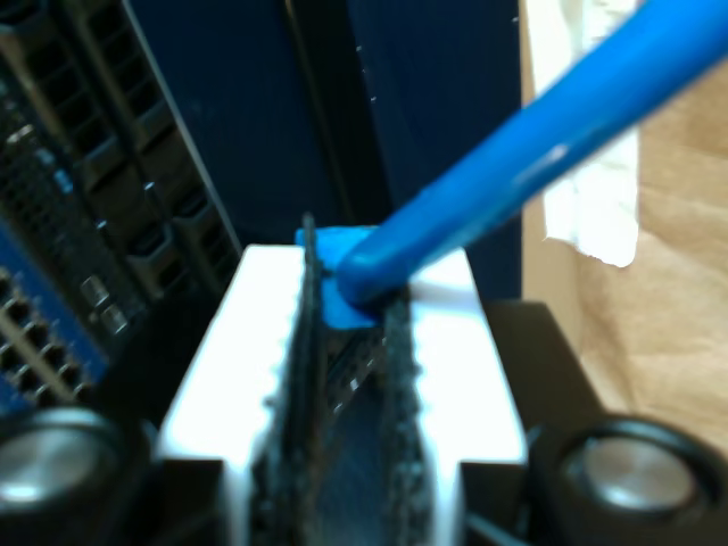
**Question:** Tell me the depth offset from the surface at column 49, row 90 to the surface at column 162, row 242. I need it in centimetres.
**Answer:** The surface at column 162, row 242 is farther by 6.1 centimeters.

**Question:** Give the 3D distance separating the surface at column 27, row 35 and the surface at column 234, row 414. I need it in centimetres.
**Answer:** About 21.8 centimeters apart.

**Question:** the depth at the surface at column 706, row 123? I need it in centimetres.
**Answer:** Looks like 30.9 centimeters.

**Question:** I want the one farther from the camera, the surface at column 101, row 364 or the surface at column 234, row 414.
**Answer:** Farther: the surface at column 101, row 364

